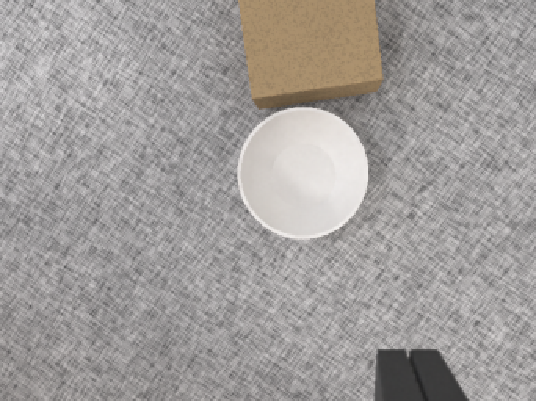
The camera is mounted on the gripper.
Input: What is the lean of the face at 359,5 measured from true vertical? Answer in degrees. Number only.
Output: 90
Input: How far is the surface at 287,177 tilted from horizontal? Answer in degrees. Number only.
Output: 0
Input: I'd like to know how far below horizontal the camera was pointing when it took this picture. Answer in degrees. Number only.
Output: 83
